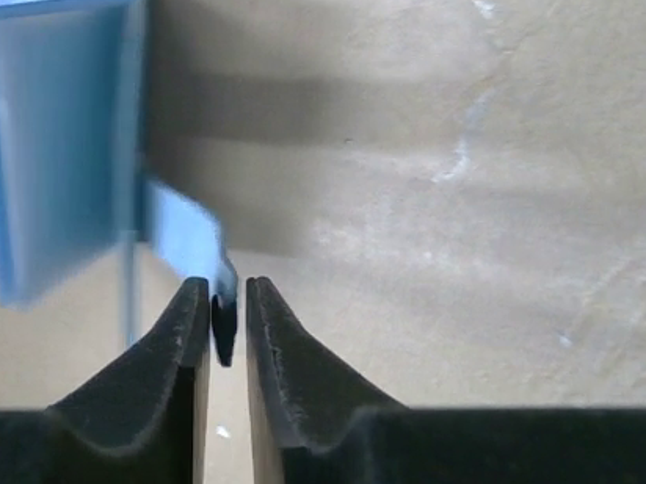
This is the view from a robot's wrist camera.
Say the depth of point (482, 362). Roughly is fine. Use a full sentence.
Looking through the camera, point (482, 362) is about 21 cm away.

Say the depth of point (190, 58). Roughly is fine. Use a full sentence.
Looking through the camera, point (190, 58) is about 22 cm away.

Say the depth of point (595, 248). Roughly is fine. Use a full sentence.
Looking through the camera, point (595, 248) is about 18 cm away.

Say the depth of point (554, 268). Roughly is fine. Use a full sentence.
Looking through the camera, point (554, 268) is about 19 cm away.

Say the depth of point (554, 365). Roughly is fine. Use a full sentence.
Looking through the camera, point (554, 365) is about 20 cm away.

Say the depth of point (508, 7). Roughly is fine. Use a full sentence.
Looking through the camera, point (508, 7) is about 17 cm away.

